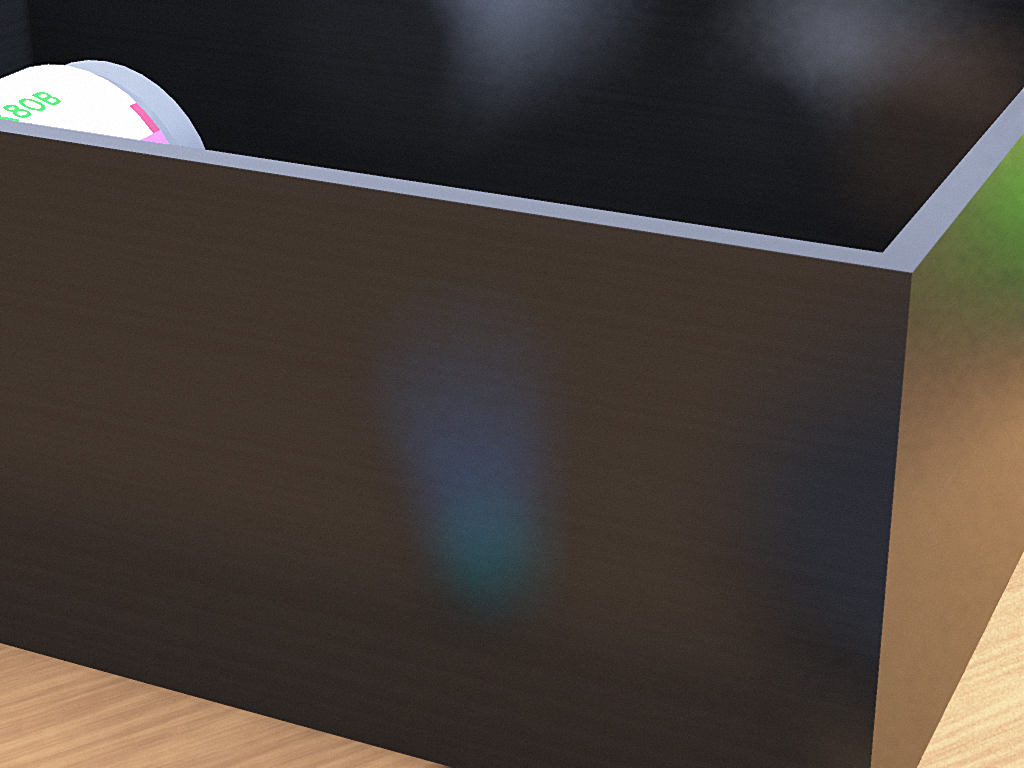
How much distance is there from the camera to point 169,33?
68.2cm

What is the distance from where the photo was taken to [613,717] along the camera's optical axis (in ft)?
1.273

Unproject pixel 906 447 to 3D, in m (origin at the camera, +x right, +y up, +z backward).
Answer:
(0.067, -0.011, -0.347)

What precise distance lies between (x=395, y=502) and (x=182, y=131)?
230 mm

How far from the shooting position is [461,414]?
376mm

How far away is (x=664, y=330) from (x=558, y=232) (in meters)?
0.025

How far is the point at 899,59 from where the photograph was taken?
578mm

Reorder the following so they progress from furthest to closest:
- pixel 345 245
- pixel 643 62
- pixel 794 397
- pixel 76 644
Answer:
pixel 643 62, pixel 76 644, pixel 345 245, pixel 794 397

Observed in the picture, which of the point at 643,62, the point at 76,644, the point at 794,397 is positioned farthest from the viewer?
the point at 643,62

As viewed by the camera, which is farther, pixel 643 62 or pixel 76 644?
pixel 643 62

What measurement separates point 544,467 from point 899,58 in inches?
9.98

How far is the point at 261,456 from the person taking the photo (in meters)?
0.401

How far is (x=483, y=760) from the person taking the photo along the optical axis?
0.406 m

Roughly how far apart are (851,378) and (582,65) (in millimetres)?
300

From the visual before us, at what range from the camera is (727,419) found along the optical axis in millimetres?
353

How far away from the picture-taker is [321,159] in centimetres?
67.5

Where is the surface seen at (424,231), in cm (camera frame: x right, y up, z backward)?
(-1.6, 2.7, -36.5)

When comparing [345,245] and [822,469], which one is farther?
[345,245]

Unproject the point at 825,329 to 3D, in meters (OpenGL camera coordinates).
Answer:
(0.052, 0.009, -0.338)

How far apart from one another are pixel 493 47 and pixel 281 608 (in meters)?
0.268

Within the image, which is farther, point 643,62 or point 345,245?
point 643,62

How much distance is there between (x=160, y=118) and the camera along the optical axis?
0.583 metres

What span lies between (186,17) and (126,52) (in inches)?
1.15
